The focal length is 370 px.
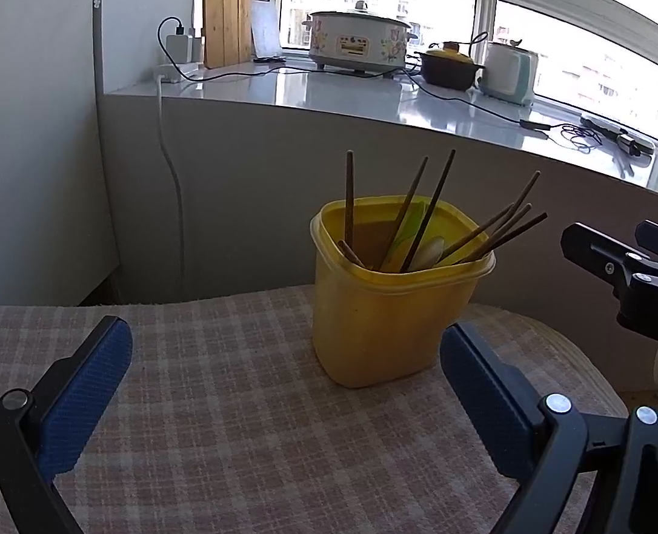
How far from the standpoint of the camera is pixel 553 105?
3.157 ft

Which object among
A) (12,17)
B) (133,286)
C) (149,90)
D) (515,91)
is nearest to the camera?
(12,17)

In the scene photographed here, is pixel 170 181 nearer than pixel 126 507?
No

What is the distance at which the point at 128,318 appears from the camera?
1.133ft

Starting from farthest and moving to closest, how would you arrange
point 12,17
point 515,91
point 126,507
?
point 515,91 > point 12,17 > point 126,507

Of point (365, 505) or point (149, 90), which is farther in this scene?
point (149, 90)

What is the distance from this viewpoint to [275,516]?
0.726 feet

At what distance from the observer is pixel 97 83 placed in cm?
42.2

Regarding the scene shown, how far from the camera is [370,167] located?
440 millimetres

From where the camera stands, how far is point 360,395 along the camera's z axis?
0.324 m

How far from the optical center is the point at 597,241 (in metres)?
0.142

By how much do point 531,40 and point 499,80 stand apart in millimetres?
323

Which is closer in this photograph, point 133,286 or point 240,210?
point 240,210

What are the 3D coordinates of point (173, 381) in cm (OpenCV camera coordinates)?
(-13.3, 10.5, 29.9)

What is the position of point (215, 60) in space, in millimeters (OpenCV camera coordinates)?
(-242, -450, 700)

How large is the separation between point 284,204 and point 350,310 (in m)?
0.254

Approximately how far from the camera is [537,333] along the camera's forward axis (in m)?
0.399

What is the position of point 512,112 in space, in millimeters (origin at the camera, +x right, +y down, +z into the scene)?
(387, -299, 656)

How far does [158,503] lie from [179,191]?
0.414m

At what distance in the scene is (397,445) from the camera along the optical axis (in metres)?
0.284

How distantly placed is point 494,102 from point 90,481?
967mm

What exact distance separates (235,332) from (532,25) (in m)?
1.208

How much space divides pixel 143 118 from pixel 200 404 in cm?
39.0
